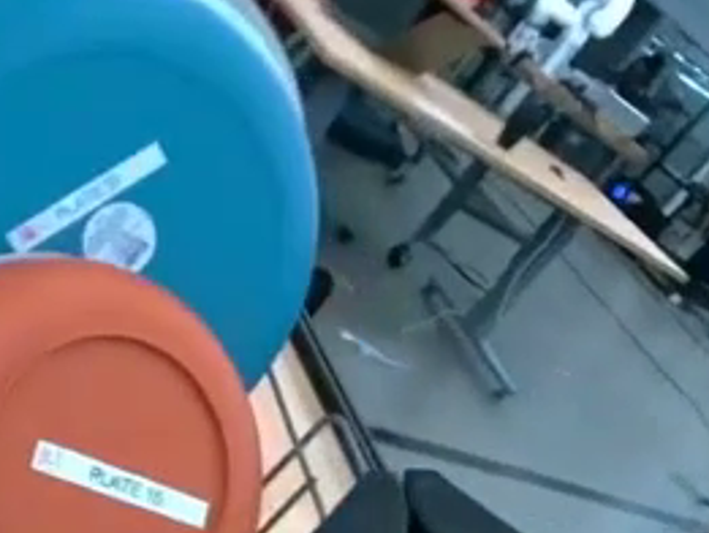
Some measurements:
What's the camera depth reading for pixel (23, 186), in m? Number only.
0.4
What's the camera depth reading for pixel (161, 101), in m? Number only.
0.4
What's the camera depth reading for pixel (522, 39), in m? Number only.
3.5
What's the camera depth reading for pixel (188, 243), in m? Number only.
0.5
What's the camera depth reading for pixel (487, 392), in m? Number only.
3.3
